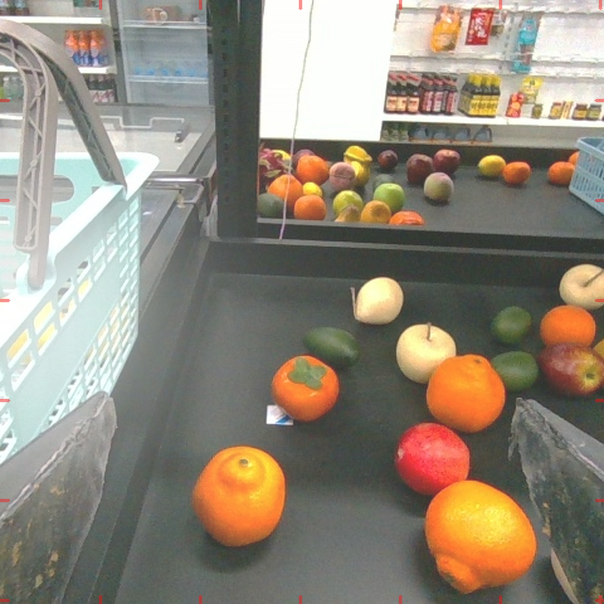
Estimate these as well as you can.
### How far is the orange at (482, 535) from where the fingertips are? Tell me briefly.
Approximately 16.4 inches.

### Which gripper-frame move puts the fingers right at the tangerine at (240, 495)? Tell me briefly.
Approximately 1.3 inches left, 12.4 inches down and 9.4 inches forward.

